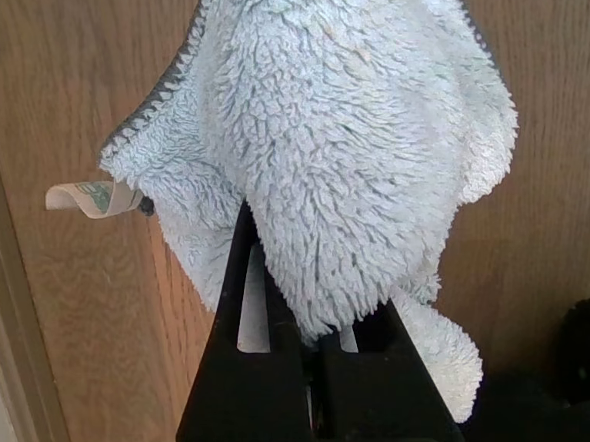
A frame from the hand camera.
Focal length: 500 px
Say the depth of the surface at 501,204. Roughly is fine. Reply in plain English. 0.49 metres from the camera.
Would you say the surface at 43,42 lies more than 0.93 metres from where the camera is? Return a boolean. False
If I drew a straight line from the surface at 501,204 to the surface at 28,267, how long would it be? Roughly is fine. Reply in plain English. Around 0.47 metres.
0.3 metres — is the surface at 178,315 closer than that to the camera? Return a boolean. False
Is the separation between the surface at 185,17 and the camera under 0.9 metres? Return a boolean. True
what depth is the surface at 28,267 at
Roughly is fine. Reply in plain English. Around 0.49 metres.
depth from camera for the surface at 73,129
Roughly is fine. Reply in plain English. Depth: 0.44 metres.
